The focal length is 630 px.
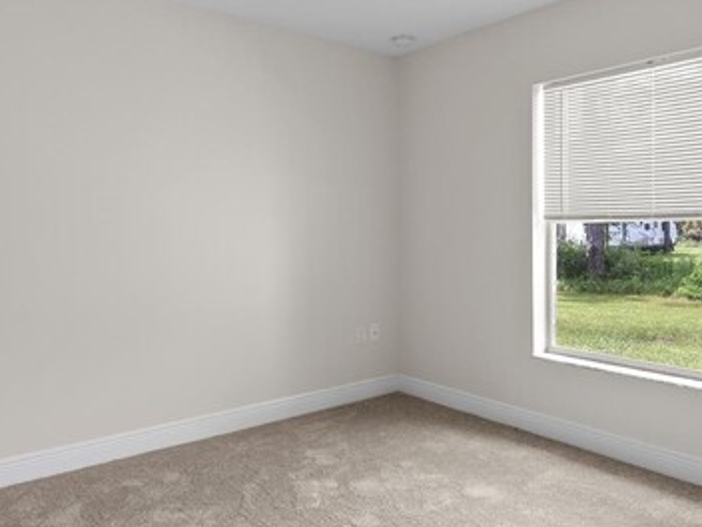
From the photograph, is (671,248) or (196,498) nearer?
(196,498)

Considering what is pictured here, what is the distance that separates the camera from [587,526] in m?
2.57

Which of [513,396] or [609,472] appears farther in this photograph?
[513,396]

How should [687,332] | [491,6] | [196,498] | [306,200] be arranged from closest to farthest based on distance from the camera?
1. [196,498]
2. [491,6]
3. [306,200]
4. [687,332]

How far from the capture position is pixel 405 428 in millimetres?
3941

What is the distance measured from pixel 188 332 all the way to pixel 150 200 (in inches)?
31.3

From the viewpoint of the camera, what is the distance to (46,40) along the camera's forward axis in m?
3.35

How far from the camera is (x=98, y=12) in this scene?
11.4 ft

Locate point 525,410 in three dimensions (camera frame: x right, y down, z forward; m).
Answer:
(1.08, 0.90, 3.80)

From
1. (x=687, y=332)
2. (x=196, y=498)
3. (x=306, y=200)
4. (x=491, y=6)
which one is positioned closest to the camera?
(x=196, y=498)

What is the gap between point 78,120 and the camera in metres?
3.46

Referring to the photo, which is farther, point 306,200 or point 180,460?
point 306,200

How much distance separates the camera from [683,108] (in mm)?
2992

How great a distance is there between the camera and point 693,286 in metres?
4.88

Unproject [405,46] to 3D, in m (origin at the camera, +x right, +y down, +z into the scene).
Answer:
(0.40, -1.53, 4.41)

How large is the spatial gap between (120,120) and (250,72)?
2.87 ft

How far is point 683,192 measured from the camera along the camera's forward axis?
9.84 feet

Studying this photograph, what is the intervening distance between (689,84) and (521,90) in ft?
3.38

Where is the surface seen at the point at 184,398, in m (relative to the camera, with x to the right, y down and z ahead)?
(-0.96, 0.79, 3.86)

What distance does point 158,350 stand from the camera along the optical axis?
3763 millimetres

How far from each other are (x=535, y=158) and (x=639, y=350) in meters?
2.58

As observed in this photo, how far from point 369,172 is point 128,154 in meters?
1.68

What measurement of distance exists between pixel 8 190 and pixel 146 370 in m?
1.18
